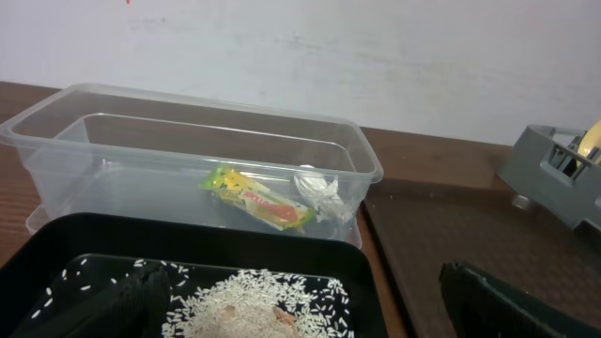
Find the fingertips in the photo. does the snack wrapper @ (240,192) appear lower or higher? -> higher
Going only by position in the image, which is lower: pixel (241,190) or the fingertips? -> the fingertips
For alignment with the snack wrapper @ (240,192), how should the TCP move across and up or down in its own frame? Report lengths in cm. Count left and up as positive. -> [5.4, -6.4]
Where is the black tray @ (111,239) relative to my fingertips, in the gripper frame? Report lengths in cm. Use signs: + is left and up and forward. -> [16.6, -9.9, 13.8]
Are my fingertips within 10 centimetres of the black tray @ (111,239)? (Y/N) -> N
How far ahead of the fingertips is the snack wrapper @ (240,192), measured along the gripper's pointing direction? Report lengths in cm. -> 16.3
